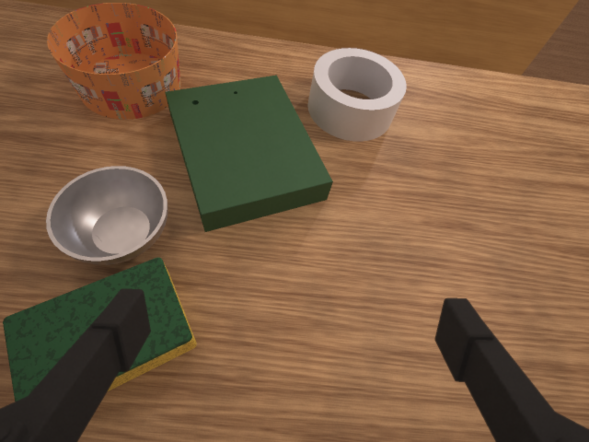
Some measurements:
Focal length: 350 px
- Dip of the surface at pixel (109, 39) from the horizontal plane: 85°
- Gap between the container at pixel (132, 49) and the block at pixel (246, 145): 8 mm
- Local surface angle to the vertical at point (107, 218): 89°
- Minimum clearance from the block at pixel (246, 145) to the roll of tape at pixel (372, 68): 31 mm
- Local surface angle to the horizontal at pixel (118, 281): 0°
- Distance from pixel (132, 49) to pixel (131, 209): 239 mm
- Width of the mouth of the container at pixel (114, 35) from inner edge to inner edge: 124 mm
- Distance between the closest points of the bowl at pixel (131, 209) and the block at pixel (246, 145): 25 mm
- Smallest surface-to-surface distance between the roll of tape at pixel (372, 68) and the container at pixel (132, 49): 152 mm
